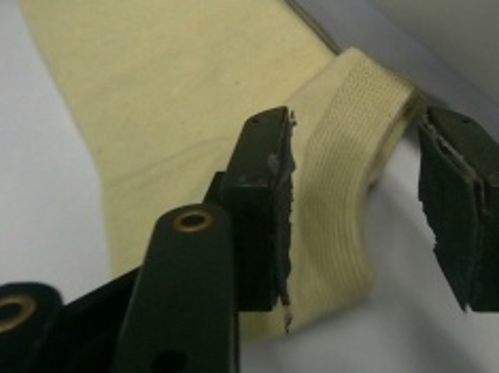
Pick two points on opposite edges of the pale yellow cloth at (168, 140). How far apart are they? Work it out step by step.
True size ~ 8.2 cm
Opposite edges: (104, 216), (284, 4)
Size in pixels = sqrt((284 - 104)**2 + (216 - 4)**2) = 278 px
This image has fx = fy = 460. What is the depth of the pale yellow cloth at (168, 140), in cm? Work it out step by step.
Depth = focal length * true size / size in pixels = 460 * 8.2 / 278 = 13.6 cm
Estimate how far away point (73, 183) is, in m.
0.136
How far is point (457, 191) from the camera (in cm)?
7.9
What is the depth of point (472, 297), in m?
0.075
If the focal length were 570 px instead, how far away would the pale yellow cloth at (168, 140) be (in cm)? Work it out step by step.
Depth = focal length * true size / size in pixels = 570 * 8.2 / 278 = 16.8 cm
